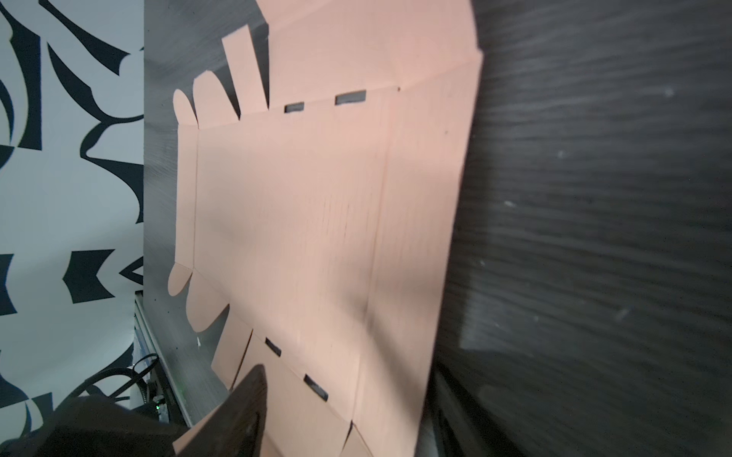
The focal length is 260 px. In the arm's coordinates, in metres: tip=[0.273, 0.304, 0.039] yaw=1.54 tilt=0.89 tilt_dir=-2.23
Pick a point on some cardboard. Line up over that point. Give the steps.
Cardboard: pixel (318, 186)
Where the gripper would land: (384, 355)
Offset right in the image ≈ -0.034 m
Offset up in the image ≈ 0.072 m
Image right, in the arm's axes = (cos(yaw), sin(yaw)) = (cos(1.54), sin(1.54)) = (0.031, 1.000)
Image up, in the arm's axes = (-sin(yaw), cos(yaw)) = (-1.000, 0.031)
Move = offset right × image right + offset up × image up = -0.034 × (0.031, 1.000) + 0.072 × (-1.000, 0.031) = (-0.073, -0.032) m
New position = tip + move = (0.273, 0.304) + (-0.073, -0.032) = (0.200, 0.272) m
Distance to move = √((-0.073)² + (-0.032)²) = 0.080 m
Already lined up (within 0.02 m)? 0.080 ≥ 0.02, so no
